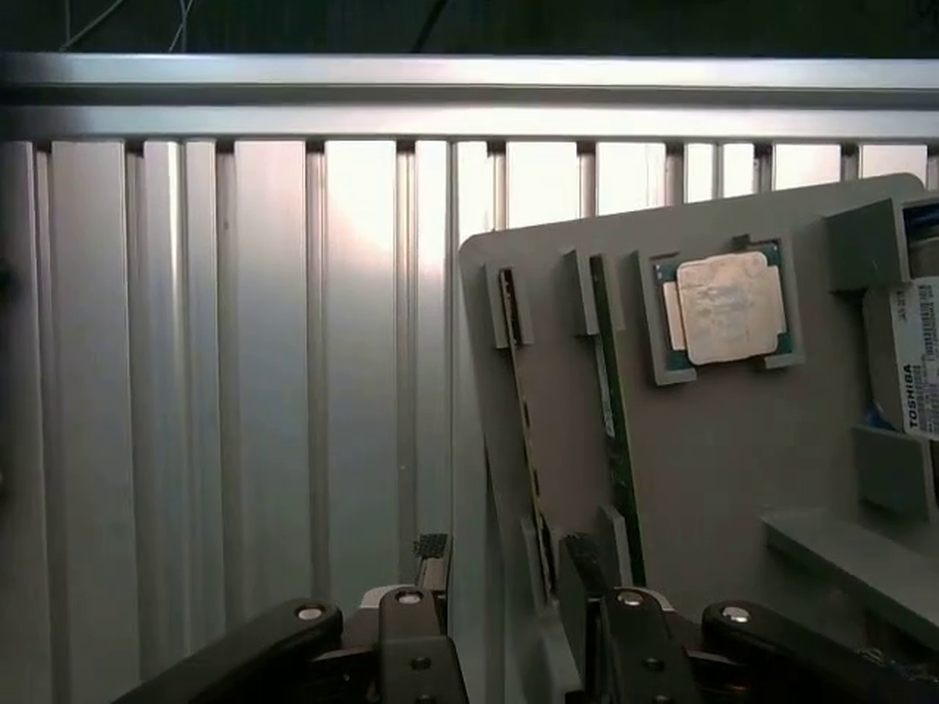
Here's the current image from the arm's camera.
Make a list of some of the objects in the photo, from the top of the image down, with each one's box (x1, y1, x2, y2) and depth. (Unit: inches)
gray plastic tray: [459, 175, 939, 656], 10.0 in
green RAM stick: [590, 255, 646, 587], 9.3 in

